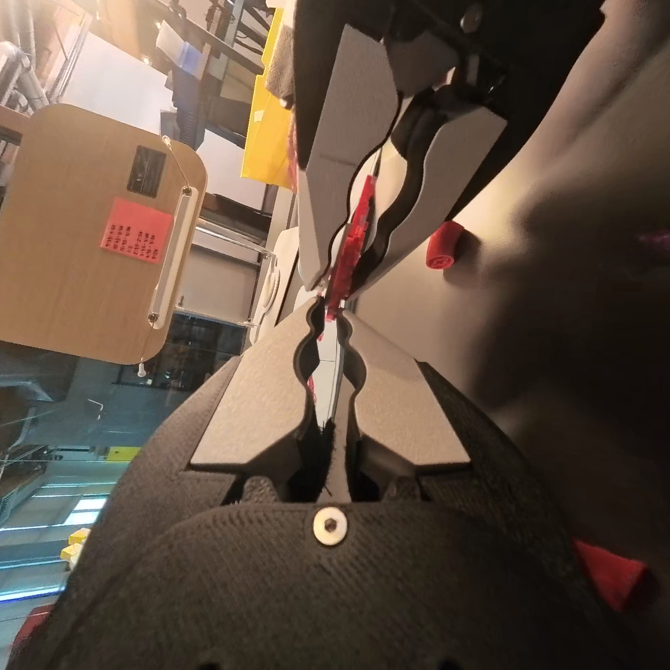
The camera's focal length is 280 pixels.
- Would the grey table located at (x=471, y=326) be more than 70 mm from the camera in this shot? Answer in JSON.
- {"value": true}
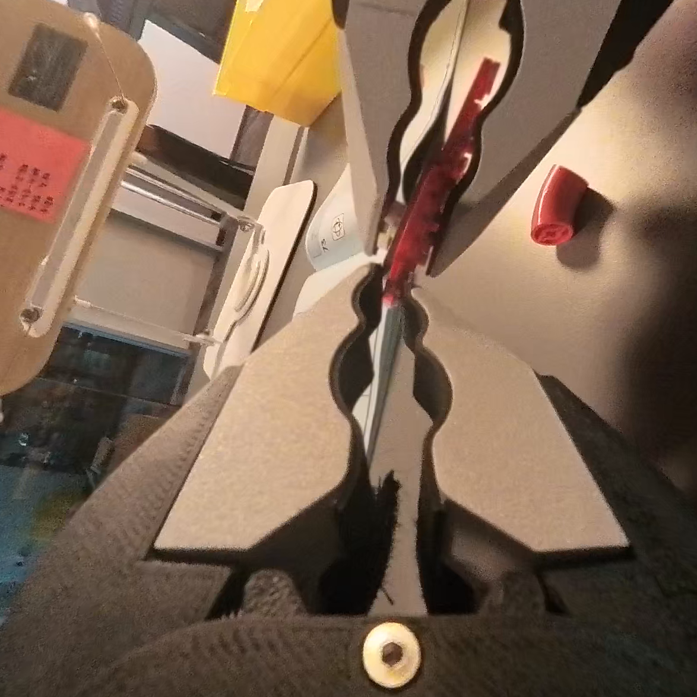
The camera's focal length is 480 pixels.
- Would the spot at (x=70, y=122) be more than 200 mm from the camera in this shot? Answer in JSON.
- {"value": true}
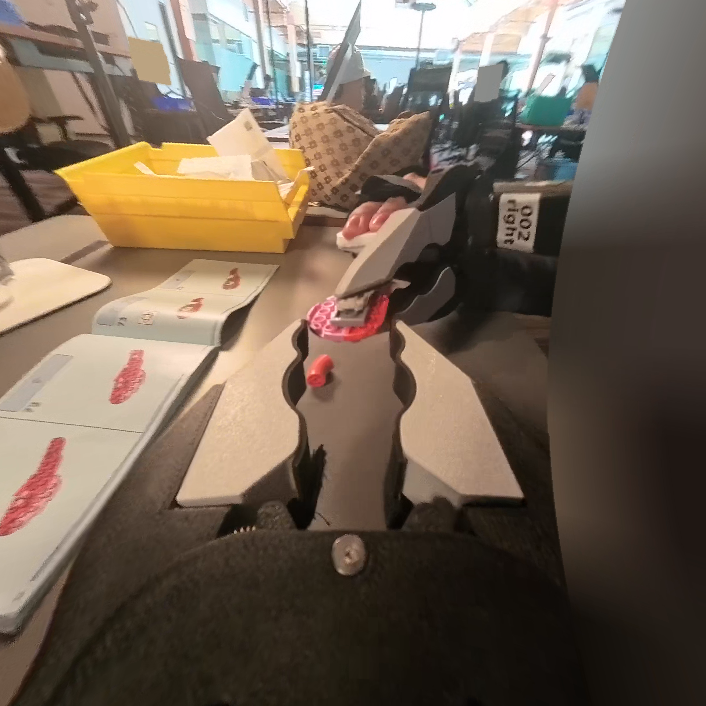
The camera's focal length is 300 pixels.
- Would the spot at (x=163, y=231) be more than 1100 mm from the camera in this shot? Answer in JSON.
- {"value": false}
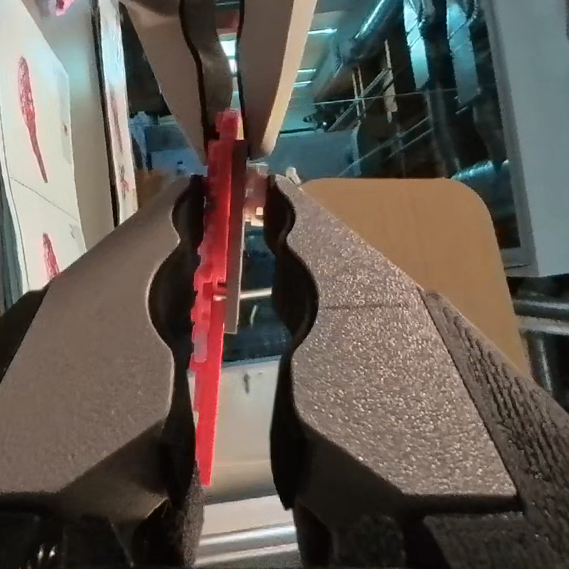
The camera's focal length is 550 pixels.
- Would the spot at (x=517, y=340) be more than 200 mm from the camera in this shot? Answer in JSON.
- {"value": true}
